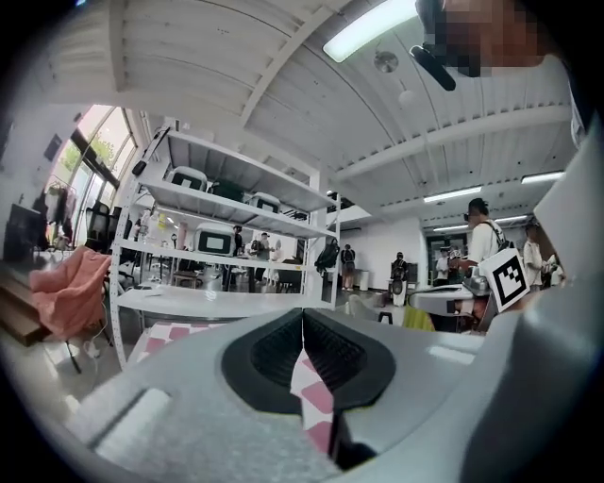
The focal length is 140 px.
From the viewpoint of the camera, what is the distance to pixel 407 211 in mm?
4020

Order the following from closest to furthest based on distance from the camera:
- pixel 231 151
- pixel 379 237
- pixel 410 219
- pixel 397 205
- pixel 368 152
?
pixel 231 151
pixel 368 152
pixel 397 205
pixel 410 219
pixel 379 237

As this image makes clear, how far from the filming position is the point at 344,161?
2.424 m

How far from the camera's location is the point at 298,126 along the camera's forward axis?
1.777m

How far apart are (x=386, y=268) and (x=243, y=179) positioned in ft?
16.826

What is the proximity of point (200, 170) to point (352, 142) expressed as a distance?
217.2 centimetres

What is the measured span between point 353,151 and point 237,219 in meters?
2.139

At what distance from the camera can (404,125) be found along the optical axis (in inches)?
55.20

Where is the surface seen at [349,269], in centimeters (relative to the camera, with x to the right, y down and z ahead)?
(172.5, 108.6, 495.9)

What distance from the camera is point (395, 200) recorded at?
345.3 cm

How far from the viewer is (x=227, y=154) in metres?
0.997

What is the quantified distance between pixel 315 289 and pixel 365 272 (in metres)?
3.736

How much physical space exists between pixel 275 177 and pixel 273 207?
29.8 centimetres

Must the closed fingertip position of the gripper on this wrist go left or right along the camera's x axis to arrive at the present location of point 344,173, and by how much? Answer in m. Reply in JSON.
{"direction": "right", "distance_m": 0.832}

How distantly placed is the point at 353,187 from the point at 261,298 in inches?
119.81

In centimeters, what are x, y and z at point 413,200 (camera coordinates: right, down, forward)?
(301.0, -105.2, 319.4)

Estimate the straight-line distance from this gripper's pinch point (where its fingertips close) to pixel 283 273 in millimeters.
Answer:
2452

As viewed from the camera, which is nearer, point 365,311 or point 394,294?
point 365,311

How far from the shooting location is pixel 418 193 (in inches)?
114.06

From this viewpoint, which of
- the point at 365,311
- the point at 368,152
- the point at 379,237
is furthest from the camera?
the point at 379,237

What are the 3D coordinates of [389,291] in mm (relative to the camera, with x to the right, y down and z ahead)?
(2805, 1694, 4016)

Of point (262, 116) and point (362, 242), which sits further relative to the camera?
point (362, 242)

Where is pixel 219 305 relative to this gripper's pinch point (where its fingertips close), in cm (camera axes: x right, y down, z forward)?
(-66.3, 47.0, 87.0)

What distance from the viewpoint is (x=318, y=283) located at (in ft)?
6.787

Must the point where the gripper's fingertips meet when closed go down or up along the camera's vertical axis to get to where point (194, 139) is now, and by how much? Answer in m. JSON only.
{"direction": "up", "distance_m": 0.841}

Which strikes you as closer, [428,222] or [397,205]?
[397,205]

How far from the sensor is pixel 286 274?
2.496 m
